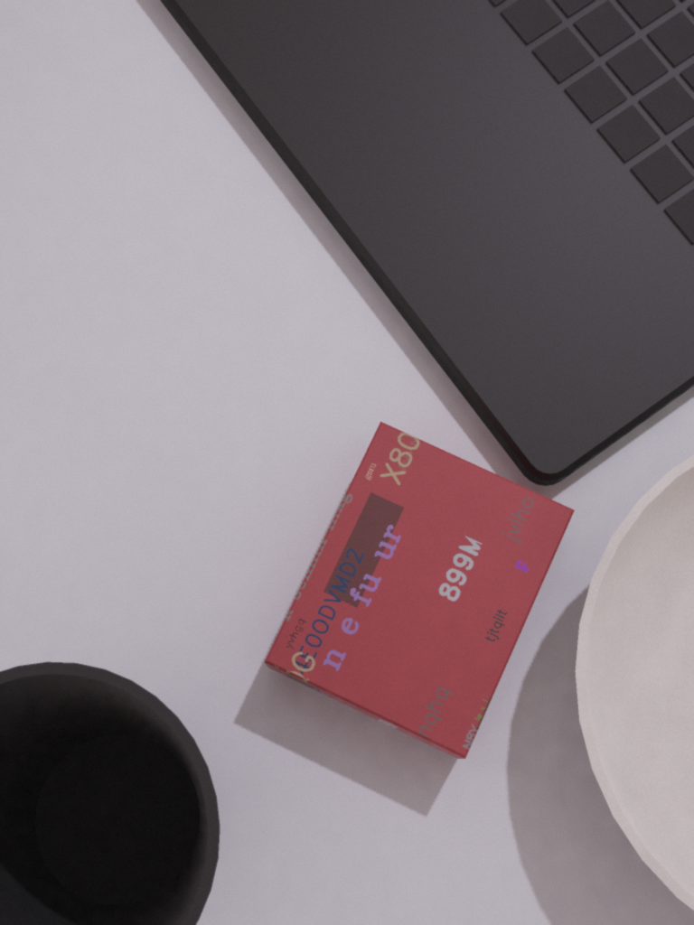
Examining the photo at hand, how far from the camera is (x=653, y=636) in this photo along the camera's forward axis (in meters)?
0.415

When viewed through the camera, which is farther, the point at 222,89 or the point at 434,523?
the point at 222,89

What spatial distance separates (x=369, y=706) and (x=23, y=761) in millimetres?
105

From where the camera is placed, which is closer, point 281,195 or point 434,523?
point 434,523

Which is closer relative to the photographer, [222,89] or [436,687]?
[436,687]

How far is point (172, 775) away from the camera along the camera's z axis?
40.9cm

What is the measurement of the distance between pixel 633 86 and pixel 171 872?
1.028 ft

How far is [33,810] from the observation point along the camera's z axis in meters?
0.404

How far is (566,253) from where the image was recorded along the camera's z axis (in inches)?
17.42

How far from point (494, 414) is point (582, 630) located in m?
0.084

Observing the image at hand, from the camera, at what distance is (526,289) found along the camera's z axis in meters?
0.439

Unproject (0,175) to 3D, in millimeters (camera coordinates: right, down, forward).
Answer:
(-126, -104, 460)

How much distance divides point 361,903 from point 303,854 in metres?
0.024

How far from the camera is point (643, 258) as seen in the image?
17.41 inches

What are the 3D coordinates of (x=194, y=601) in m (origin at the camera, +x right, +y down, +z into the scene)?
(-0.051, 0.046, 0.426)

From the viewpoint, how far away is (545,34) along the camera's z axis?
0.462 m

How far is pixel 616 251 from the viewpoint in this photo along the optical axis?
1.452 feet

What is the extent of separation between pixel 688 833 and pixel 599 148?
0.234m

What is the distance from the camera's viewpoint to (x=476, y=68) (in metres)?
0.458

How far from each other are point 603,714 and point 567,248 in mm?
161

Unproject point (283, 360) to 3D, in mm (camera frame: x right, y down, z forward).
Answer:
(-22, -36, 445)
